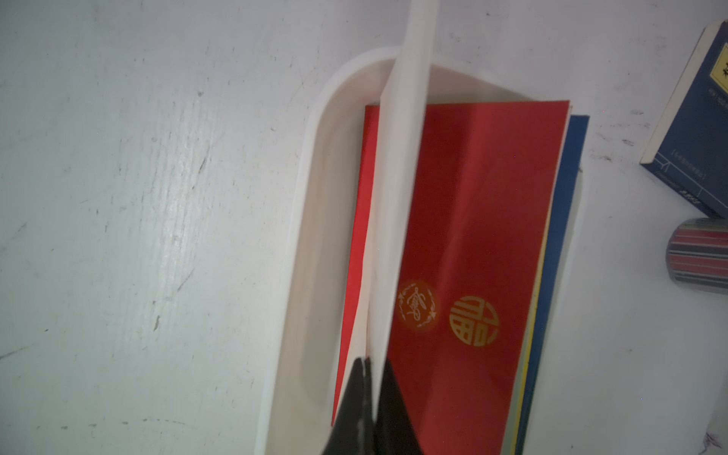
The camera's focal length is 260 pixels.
Operator: Tell me the distance from the viewpoint to point <379, 412>.
Robot: about 0.069 metres
Operator: Say which is more distant from the camera: point <496, 323> or point <197, 260>.
Robot: point <197, 260>
Operator: Can you tell how far point <273, 258> is from the camera?
Robot: about 0.183 metres
Operator: Along the viewing direction, how far away is point <77, 77>?
Robot: about 0.150 metres
Operator: How far into the scene is point <452, 261>, counting from the camera?
Robot: about 0.146 metres
Operator: Less than 0.3 metres from the camera: is that where point <225, 293> is? Write 1 for yes and 0 for no.
Robot: 1
